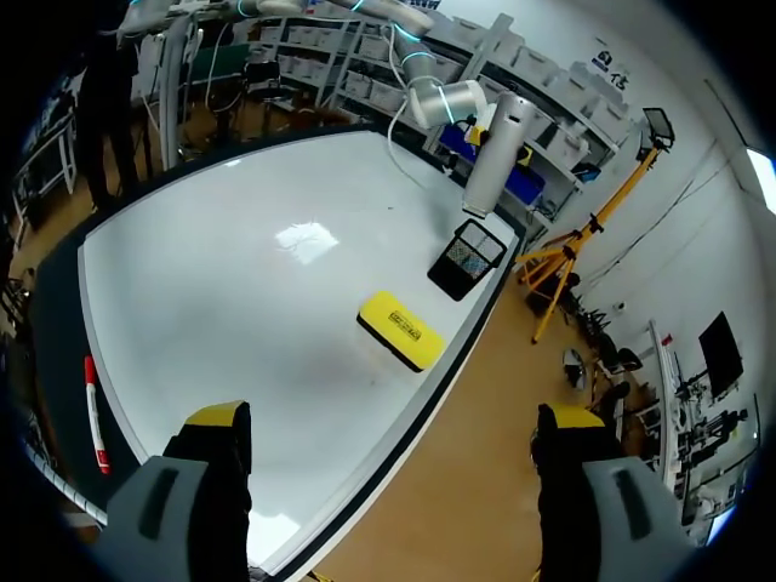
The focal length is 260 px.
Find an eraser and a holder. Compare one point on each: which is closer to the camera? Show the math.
Eraser: at (403, 330), depth ≈ 30.7 cm
Holder: at (467, 258), depth ≈ 36.4 cm
Compare the depths: 30.7 < 36.4
Closer: eraser
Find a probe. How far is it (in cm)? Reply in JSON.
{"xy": [495, 150], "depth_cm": 26.9}
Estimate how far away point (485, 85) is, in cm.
124.4
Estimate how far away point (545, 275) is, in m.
1.696
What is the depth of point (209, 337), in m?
0.233
